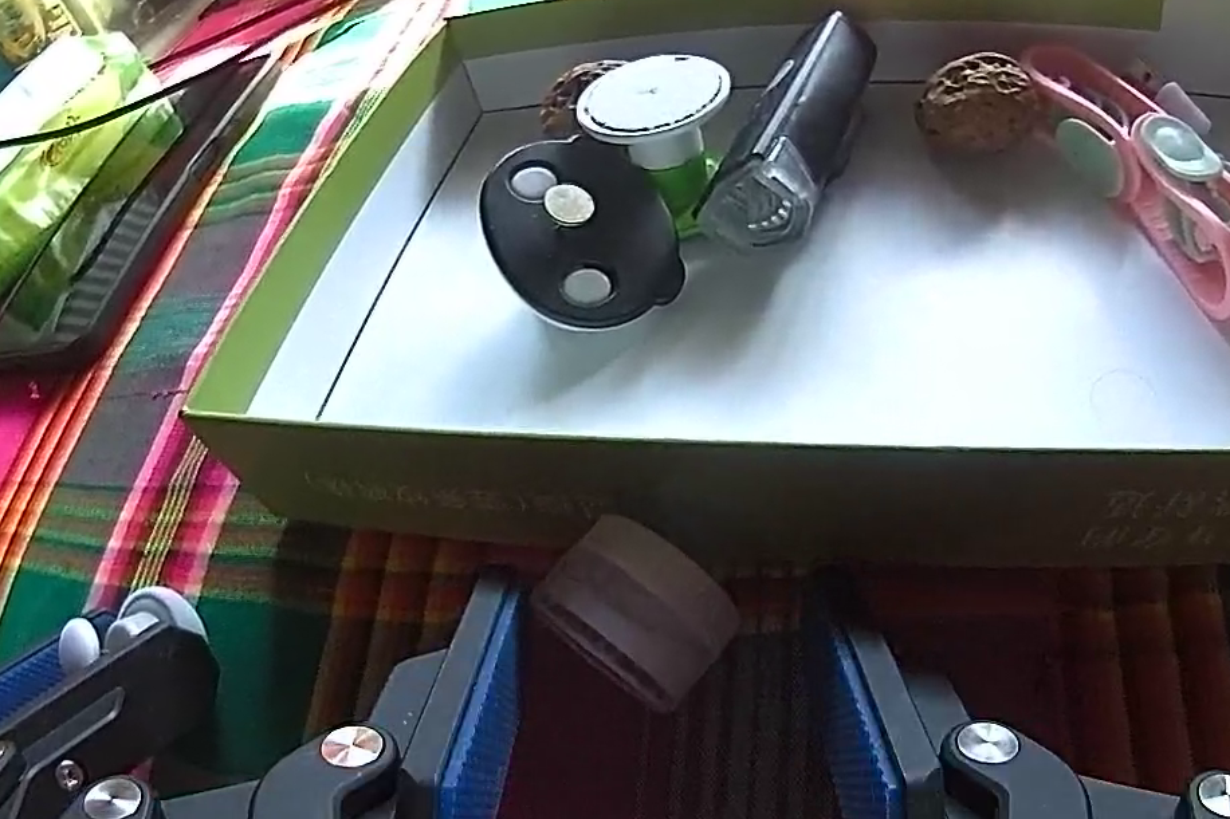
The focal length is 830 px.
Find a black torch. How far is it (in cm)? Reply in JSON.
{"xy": [794, 138], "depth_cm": 16.3}
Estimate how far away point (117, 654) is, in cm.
11.2
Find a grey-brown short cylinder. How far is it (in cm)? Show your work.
Position in the image: (640, 607)
Edges: (566, 554), (712, 666)
Span in pixels = √((712 − 566)² + (666 − 554)²) = 184 px
True span ≈ 2.6 cm
Distance = focal length × true span ÷ span in pixels = 830 × 2.6 ÷ 184 = 11.7 cm
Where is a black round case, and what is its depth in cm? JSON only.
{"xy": [580, 239], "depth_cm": 16.6}
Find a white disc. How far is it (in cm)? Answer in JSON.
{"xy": [653, 98], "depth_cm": 17.1}
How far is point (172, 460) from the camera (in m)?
0.18
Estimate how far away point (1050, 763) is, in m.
0.07
